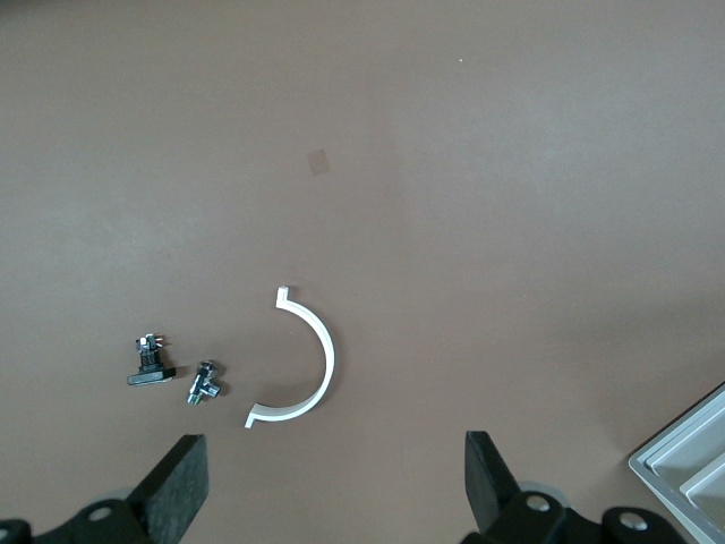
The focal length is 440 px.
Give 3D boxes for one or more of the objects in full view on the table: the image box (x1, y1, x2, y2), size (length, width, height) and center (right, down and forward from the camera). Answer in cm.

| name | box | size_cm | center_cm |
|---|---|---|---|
| metal pipe fitting | [187, 360, 221, 405] | [6.2, 3.7, 1.6] | [-20.9, 15.2, 59.1] |

